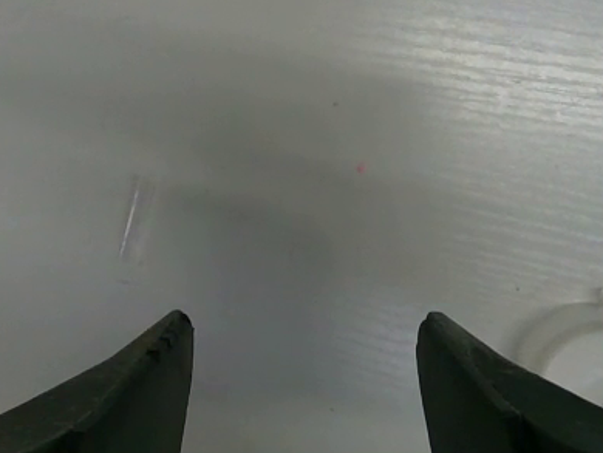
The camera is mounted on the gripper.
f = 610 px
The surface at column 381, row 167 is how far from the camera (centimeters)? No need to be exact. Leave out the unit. 22
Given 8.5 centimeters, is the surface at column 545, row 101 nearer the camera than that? no
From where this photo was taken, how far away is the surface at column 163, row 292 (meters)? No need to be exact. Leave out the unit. 0.24
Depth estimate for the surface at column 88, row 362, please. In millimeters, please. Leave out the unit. 248
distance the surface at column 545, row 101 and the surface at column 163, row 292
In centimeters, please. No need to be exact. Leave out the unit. 16
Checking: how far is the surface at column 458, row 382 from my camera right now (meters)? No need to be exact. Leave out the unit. 0.11
